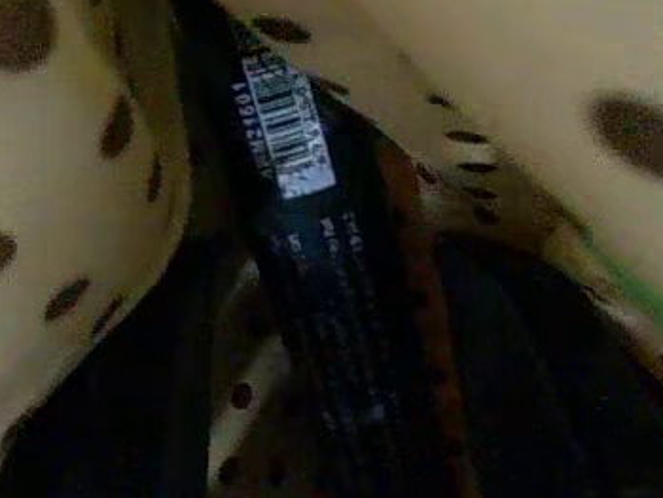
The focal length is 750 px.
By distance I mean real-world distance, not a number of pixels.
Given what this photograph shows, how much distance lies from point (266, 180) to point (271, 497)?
2.18 inches

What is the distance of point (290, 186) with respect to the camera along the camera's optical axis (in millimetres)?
91

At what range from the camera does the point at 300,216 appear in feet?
0.303

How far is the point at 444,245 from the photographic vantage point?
0.097m

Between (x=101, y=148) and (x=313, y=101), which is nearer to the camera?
(x=101, y=148)

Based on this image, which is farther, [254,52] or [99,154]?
[254,52]

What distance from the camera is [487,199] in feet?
0.311

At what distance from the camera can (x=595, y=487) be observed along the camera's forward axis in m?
0.064

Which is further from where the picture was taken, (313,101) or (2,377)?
(313,101)

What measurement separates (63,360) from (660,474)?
52 millimetres

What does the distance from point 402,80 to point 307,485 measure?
7.4 cm

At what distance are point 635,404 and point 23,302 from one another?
0.055m

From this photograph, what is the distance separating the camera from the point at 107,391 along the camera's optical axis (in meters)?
0.069

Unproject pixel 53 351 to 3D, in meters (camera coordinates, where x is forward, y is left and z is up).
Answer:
(0.067, 0.025, -0.009)

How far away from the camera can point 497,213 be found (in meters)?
0.096

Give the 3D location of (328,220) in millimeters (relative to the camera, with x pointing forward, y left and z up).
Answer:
(93, 0, 4)

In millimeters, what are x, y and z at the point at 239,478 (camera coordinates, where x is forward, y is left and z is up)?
(117, 14, -35)

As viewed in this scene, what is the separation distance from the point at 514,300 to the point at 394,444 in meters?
0.035

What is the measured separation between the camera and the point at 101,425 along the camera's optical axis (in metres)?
0.066

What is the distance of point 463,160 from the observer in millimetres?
91

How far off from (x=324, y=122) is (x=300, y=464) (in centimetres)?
6.0
